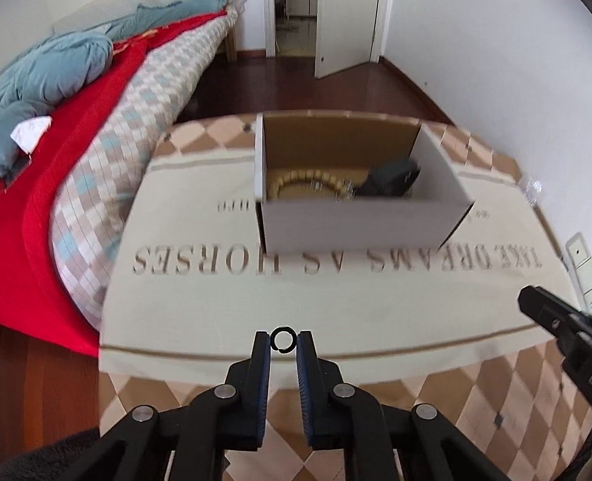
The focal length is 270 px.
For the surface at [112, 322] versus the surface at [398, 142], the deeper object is the surface at [398, 142].
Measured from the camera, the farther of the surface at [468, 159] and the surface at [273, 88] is the surface at [273, 88].
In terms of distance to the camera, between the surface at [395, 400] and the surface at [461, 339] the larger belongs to the surface at [461, 339].
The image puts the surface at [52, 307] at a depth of 25 centimeters.
